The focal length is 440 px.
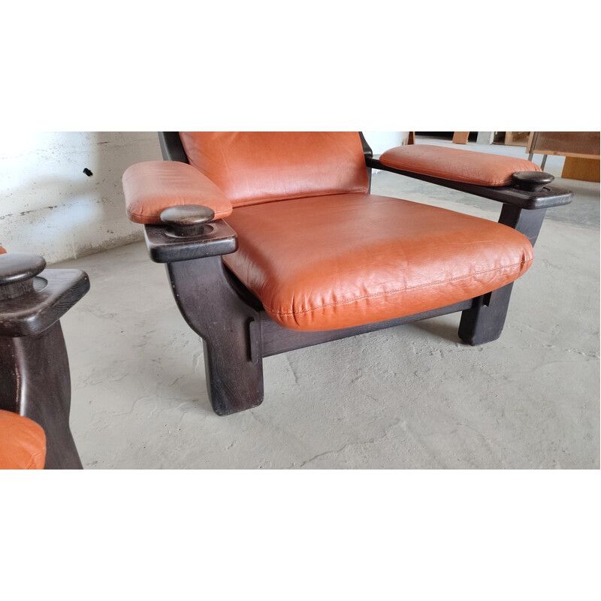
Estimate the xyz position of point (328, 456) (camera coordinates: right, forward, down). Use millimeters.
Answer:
(70, 1108, 389)

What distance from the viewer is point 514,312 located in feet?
5.88

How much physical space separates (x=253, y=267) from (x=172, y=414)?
1.62 feet

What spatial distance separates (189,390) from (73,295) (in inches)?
31.8

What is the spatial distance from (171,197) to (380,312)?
0.54m

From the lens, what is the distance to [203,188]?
1065 mm

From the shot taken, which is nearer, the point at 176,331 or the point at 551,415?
the point at 551,415

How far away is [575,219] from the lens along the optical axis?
3070 mm

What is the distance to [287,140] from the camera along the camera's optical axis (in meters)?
1.69

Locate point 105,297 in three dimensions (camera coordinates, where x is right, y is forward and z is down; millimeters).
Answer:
(-837, 1908, -11)

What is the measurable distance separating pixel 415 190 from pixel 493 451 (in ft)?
9.80

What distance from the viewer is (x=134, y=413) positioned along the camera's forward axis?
1253mm

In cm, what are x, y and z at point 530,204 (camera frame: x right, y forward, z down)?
(64, 123, -27)

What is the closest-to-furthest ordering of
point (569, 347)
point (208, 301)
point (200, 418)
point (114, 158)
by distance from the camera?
point (208, 301), point (200, 418), point (569, 347), point (114, 158)

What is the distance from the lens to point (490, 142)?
6.56 m

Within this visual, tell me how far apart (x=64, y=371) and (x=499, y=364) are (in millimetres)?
1268

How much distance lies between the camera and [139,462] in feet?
3.59

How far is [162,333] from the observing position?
1.64 m

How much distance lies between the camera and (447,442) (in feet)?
3.76

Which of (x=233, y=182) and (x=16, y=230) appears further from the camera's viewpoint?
(x=16, y=230)

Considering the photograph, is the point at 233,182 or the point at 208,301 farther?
the point at 233,182

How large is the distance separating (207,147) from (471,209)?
233cm

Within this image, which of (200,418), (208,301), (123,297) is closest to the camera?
(208,301)
